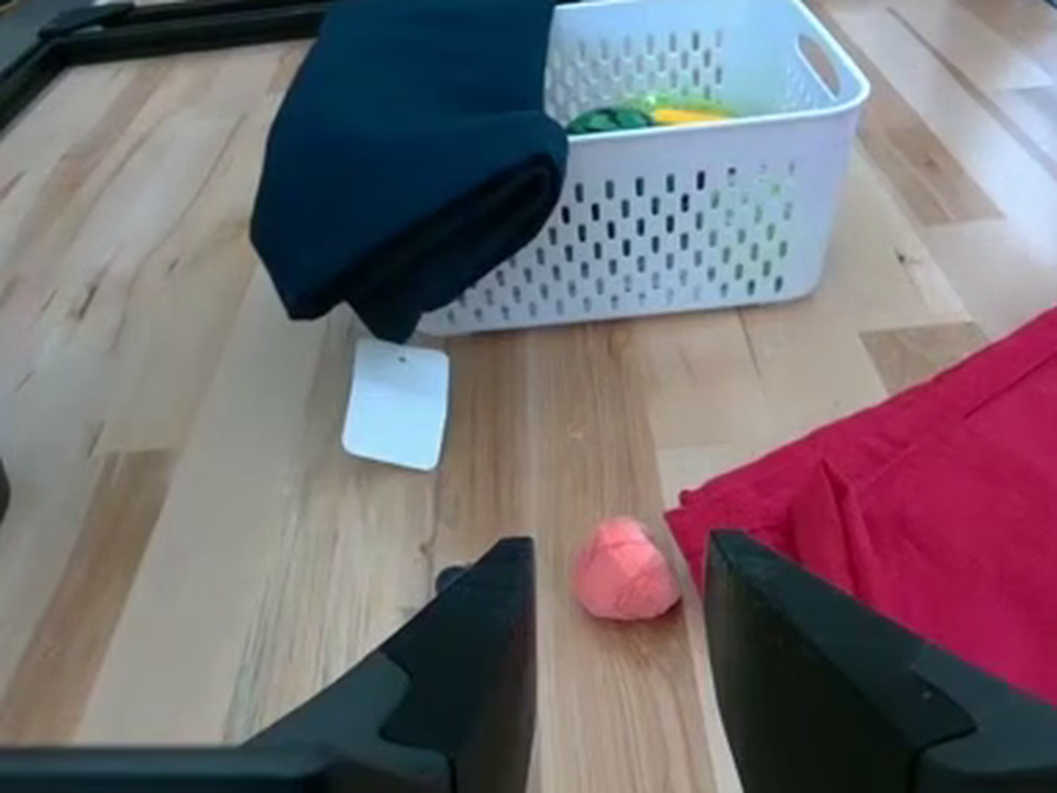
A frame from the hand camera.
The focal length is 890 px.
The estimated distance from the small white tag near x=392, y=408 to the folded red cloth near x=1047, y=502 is 21.5 cm.
